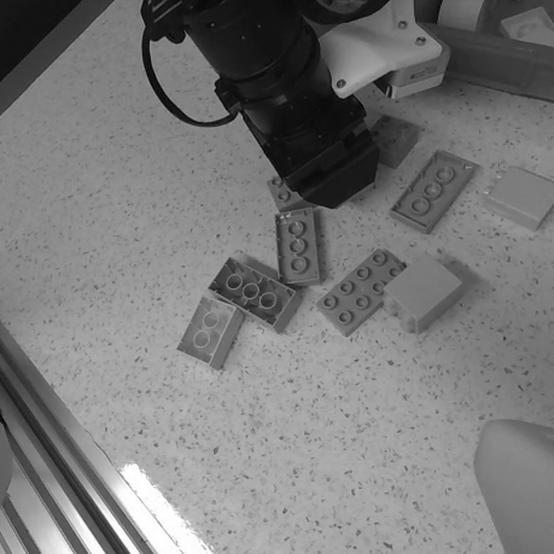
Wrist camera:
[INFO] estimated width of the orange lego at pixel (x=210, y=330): 3.8 centimetres.
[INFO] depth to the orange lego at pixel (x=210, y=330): 35.6 centimetres.
